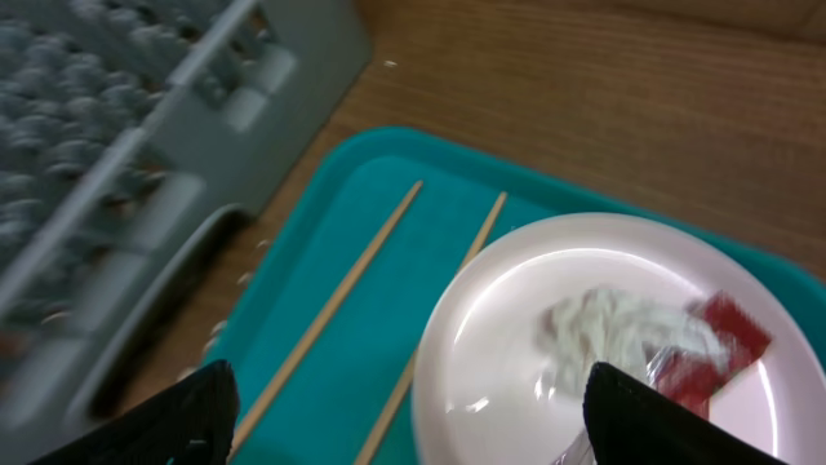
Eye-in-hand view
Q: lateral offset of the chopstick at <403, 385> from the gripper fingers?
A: Left: 0.4 centimeters.
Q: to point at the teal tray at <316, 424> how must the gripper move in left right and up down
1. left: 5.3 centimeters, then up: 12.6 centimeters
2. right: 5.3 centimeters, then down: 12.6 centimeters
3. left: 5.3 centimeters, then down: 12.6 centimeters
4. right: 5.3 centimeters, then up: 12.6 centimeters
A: 3
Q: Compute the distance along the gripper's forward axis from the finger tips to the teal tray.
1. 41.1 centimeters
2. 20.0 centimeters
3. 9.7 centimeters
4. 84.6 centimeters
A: 3
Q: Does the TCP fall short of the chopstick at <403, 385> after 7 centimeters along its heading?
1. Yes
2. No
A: 1
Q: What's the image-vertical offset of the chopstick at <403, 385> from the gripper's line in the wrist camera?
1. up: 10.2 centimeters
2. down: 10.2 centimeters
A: 2
